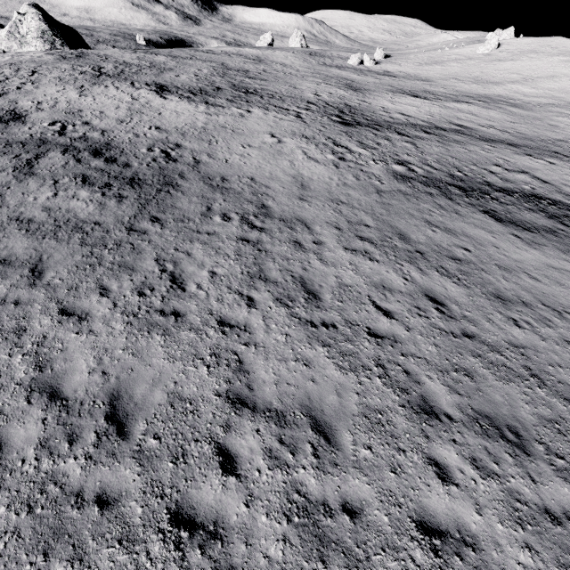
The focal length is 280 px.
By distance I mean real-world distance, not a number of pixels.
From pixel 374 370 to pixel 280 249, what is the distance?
5386mm

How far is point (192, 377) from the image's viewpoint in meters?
6.46

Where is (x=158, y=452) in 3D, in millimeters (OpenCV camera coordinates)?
(-2354, 3113, 5285)

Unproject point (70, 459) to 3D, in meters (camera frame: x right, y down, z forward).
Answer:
(-3.82, 3.10, 5.08)

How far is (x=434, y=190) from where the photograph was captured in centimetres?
1638

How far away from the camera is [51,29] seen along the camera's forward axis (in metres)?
44.4

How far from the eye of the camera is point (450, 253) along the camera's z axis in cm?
1147

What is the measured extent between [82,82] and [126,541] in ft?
126

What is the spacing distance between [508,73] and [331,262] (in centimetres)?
7338

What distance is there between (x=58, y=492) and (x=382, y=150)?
24.1m

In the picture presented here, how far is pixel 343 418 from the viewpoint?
611 cm

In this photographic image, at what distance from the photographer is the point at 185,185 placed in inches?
537

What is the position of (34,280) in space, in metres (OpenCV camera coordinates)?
(-7.19, -0.14, 8.17)

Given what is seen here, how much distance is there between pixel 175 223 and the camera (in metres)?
11.1

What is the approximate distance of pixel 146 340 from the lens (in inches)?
277

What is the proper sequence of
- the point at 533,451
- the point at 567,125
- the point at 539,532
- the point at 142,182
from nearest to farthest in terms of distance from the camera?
the point at 539,532, the point at 533,451, the point at 142,182, the point at 567,125

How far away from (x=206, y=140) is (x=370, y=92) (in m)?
34.2

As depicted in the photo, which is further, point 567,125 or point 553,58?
point 553,58

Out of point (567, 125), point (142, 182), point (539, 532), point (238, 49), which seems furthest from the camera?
point (238, 49)

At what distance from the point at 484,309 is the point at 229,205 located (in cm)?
1044

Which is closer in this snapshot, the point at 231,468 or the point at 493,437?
the point at 231,468

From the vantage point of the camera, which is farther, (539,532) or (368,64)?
(368,64)

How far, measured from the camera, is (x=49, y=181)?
497 inches
